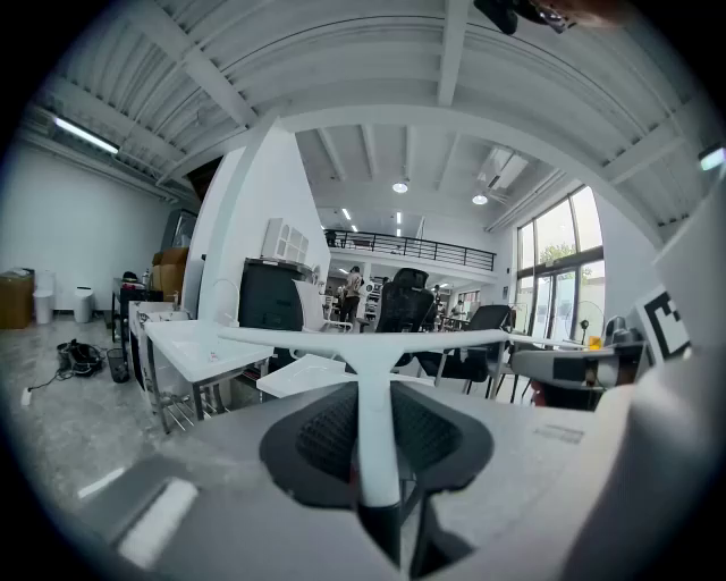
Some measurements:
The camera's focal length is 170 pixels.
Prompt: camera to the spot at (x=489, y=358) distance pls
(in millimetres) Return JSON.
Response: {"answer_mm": 1045}

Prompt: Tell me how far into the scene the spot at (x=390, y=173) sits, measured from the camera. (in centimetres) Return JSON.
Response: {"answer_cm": 558.1}

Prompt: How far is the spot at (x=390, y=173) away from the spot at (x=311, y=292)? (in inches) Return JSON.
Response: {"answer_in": 250.5}

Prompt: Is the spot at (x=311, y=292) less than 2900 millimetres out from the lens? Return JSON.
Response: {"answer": true}

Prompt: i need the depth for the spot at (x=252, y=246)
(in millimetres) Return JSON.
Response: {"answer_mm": 2208}

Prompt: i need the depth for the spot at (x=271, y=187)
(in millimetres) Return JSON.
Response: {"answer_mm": 2239}

